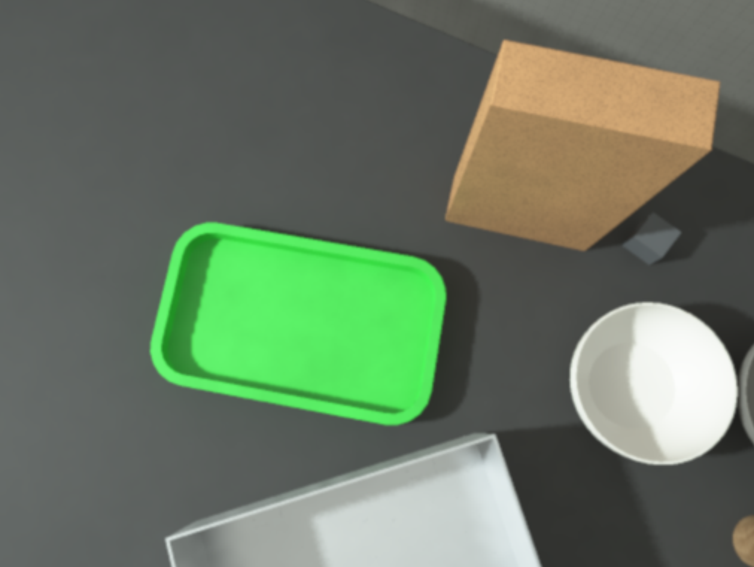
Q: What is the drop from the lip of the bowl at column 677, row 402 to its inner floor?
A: 4.2 cm.
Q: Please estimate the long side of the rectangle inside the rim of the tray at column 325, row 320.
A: 19.1 cm.
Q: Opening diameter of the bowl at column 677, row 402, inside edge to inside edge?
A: 10.5 cm.
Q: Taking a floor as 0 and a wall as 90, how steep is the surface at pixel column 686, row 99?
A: 0 deg.
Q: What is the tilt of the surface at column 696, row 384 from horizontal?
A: 51 deg.
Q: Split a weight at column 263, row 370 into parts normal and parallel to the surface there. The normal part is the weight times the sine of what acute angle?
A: 90 deg.
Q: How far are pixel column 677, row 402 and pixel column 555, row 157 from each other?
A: 23.2 cm.
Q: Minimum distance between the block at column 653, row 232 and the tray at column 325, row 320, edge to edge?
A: 14.5 cm.
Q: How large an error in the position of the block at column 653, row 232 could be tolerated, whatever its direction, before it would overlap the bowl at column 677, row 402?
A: 4.3 cm.
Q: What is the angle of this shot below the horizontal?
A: 79 deg.
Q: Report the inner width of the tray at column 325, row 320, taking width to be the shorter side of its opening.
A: 10.8 cm.
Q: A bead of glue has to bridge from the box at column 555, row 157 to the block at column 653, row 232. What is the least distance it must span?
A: 2.8 cm.
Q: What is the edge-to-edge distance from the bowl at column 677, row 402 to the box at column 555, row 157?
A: 5.2 cm.
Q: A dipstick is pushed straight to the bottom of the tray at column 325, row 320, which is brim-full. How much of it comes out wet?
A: 1.9 cm.
